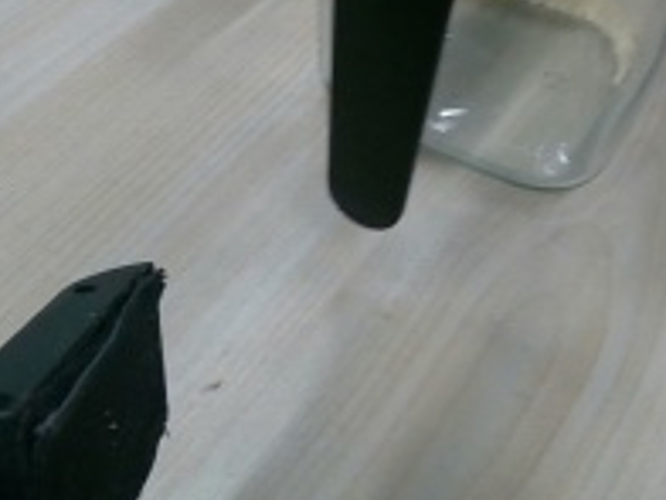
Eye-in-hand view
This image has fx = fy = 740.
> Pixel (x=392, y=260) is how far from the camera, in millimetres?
156 mm
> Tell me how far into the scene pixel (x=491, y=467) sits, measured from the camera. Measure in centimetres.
13.2 cm
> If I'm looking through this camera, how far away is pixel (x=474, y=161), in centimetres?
16.7 cm
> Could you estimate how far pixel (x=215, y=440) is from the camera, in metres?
0.135 m
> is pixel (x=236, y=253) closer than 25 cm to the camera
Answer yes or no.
yes
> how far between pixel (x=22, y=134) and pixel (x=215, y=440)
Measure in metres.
0.090 m
